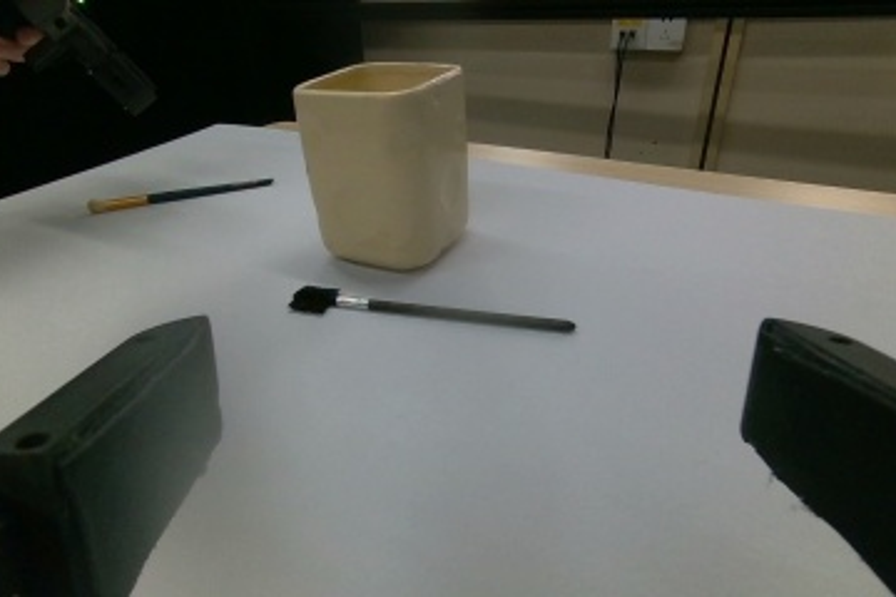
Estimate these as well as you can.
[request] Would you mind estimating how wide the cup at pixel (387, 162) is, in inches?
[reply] 3.8 inches
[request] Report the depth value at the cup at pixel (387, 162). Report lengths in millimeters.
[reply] 295 millimeters
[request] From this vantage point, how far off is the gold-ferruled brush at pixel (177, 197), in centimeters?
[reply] 47.8 centimeters
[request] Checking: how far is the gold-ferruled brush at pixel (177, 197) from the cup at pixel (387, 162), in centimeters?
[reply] 27.1 centimeters
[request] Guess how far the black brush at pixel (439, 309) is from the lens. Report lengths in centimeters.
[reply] 29.9 centimeters
